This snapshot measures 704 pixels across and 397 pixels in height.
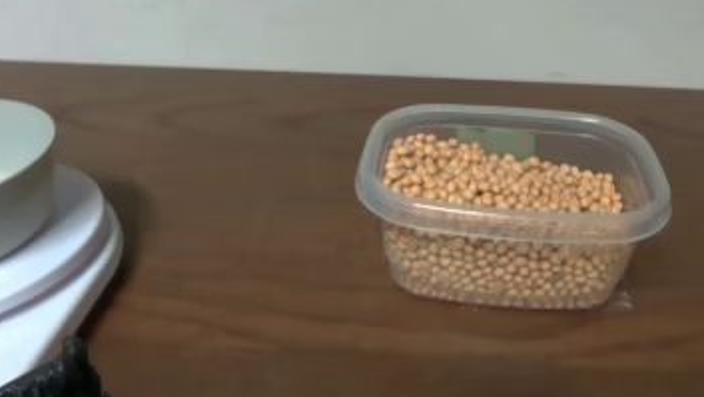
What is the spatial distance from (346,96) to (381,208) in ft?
0.95

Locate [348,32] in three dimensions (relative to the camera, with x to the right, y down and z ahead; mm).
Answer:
(-3, -157, 609)

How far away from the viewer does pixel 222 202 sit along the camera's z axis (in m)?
0.45

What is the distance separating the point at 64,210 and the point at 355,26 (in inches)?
12.99

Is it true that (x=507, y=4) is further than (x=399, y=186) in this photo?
Yes

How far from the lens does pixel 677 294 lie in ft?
1.18

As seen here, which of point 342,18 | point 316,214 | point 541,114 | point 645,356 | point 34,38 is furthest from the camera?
point 34,38

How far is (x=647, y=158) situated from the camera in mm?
334

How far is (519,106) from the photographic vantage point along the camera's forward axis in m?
0.57

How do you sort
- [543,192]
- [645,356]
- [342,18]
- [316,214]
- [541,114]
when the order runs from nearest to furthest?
[645,356] → [543,192] → [541,114] → [316,214] → [342,18]

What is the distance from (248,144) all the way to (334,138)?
0.220ft

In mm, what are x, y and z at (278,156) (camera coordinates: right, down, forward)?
(-55, -32, 498)

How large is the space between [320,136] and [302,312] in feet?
0.66

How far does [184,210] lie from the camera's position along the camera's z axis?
0.44 meters

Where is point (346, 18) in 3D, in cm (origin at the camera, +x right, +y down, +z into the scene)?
(-0.5, -16.8, 60.2)

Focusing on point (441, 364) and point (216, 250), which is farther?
point (216, 250)

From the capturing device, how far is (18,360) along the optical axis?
307mm

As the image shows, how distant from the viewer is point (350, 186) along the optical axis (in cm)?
46.1

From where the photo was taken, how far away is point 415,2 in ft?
1.92

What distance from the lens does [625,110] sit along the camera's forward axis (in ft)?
1.82

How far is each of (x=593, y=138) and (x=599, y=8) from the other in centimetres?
25.0

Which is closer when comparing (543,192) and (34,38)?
(543,192)

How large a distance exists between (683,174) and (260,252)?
0.31 m
